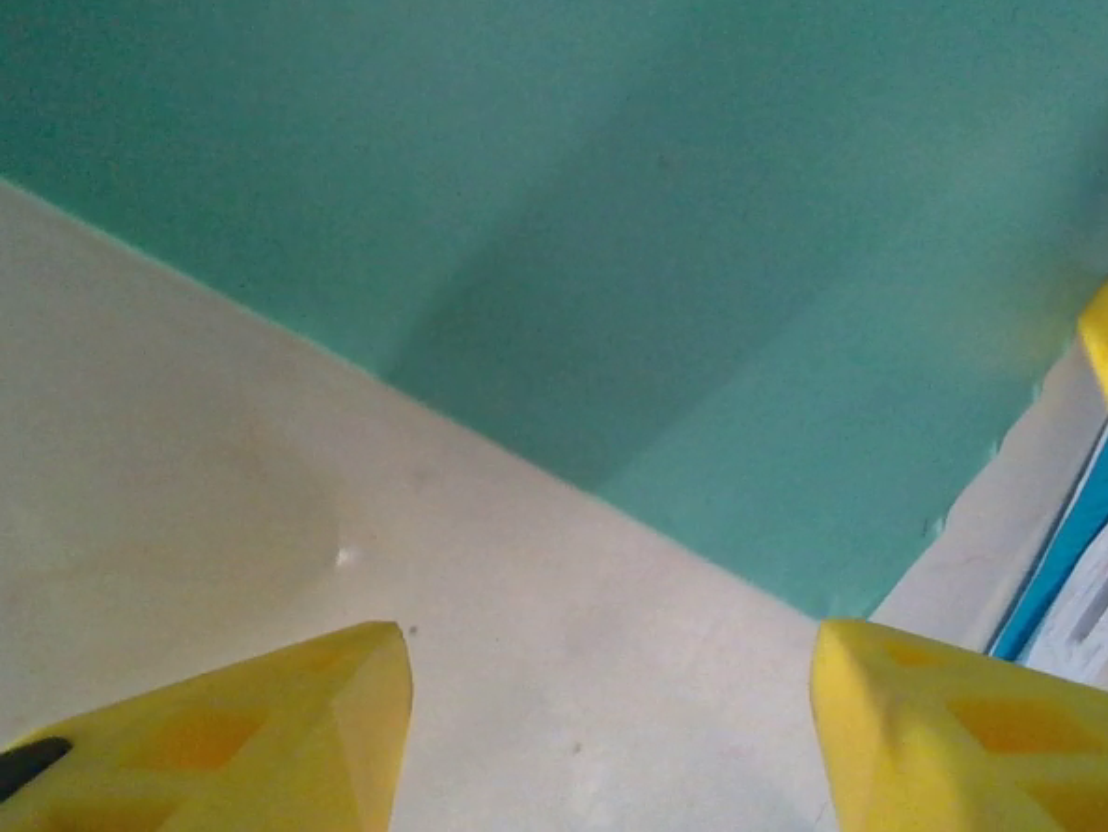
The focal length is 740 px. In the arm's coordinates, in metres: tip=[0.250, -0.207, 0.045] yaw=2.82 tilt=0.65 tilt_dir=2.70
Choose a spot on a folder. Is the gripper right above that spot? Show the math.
Folder: pixel (653, 180)
Where the gripper would land: (502, 541)
Offset right in the image: about 0.028 m
Offset up in the image: about 0.050 m
Image right, in the arm's axes = (cos(yaw), sin(yaw)) = (cos(2.82), sin(2.82)) = (-0.949, 0.316)
Image up, in the arm's axes = (-sin(yaw), cos(yaw)) = (-0.316, -0.949)
Move = offset right * image right + offset up * image up = 0.028 * (-0.949, 0.316) + 0.050 * (-0.316, -0.949) = (-0.042, -0.039) m
Target = tip + move = (0.250, -0.207) + (-0.042, -0.039) = (0.208, -0.246) m
Length of the move = sqrt((-0.042)^2 + (-0.039)^2) = 0.057 m
Lined up (within 0.02 m)? 0.057 >= 0.02, so no
